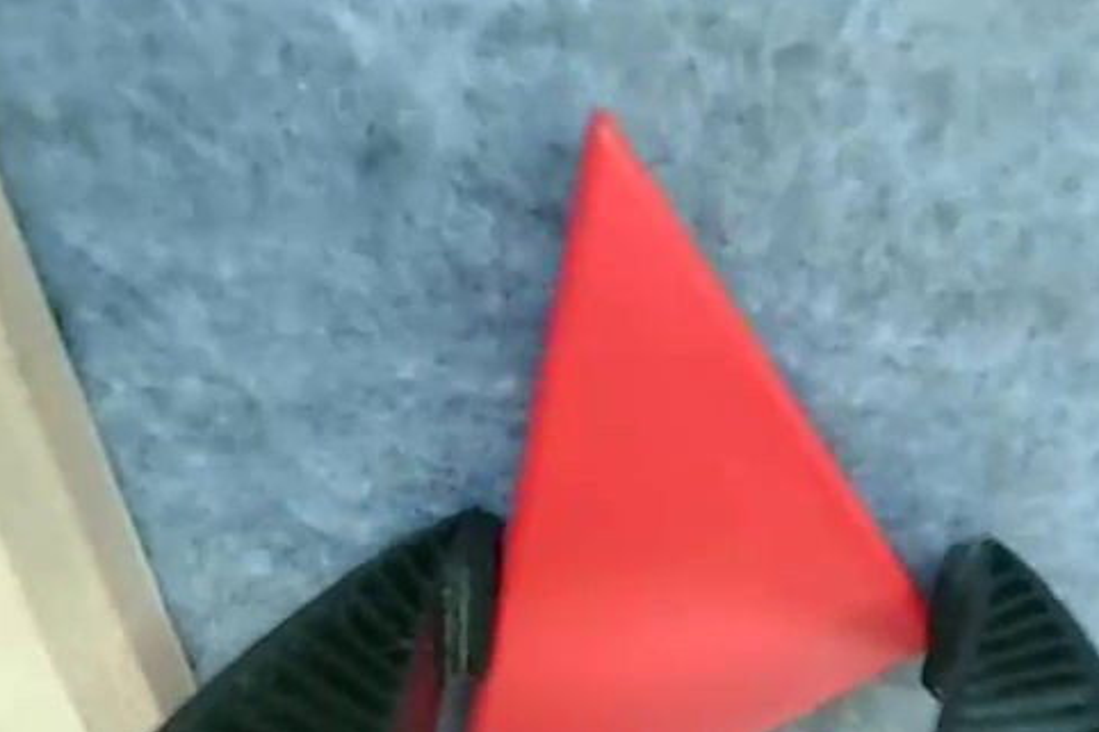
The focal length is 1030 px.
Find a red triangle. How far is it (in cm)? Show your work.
Position in the image: (703, 584)
Opposite edges: (520, 501), (909, 580)
Span in pixels = √((909 - 520)² + (580 - 501)²) = 397 px
Physical span ≈ 4.1 cm
Depth = focal length × physical span / span in pixels = 1030 × 4.1 / 397 = 10.6 cm
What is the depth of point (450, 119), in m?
0.10
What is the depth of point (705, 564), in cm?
10.5
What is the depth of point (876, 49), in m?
0.09
